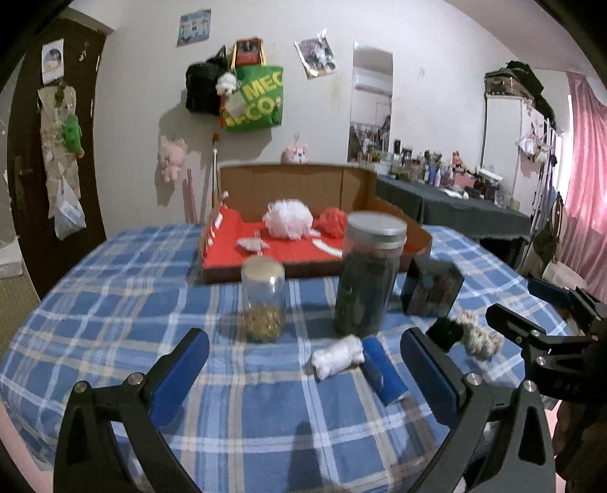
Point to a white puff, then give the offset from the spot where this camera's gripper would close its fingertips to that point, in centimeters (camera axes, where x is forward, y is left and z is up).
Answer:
[288,220], offset (29.5, 2.8, 11.4)

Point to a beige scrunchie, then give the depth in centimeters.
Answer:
[478, 334], 21.4 centimeters

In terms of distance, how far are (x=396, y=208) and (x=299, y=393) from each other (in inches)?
15.24

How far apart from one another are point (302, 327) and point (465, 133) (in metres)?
2.090

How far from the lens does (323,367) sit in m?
0.193

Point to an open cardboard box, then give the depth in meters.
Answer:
(419, 233), 0.368 meters

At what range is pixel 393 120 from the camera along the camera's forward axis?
1277 millimetres

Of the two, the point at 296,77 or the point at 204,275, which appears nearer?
the point at 204,275

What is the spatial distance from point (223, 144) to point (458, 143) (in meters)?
1.774

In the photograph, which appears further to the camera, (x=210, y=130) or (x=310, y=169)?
(x=210, y=130)

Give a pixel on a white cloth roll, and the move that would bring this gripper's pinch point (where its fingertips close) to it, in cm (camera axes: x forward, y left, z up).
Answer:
[336, 357], offset (6.9, -3.0, -5.1)

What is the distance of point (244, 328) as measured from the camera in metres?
0.247

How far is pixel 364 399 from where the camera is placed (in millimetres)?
175

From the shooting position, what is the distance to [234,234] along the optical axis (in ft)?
1.399

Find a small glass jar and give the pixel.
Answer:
(264,300)

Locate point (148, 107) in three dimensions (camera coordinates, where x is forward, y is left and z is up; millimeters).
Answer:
(949, 957, 961)

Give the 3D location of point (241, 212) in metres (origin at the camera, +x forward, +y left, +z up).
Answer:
(0.516, 0.145, 0.117)

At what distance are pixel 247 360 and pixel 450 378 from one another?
0.186 meters

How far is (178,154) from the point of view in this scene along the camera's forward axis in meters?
1.091

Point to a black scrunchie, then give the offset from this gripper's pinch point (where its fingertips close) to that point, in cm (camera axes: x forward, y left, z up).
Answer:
(444, 334), offset (8.8, -15.7, -4.5)

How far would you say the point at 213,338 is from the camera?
0.228 meters

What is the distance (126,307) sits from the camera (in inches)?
9.71

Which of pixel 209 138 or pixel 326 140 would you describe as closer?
pixel 209 138
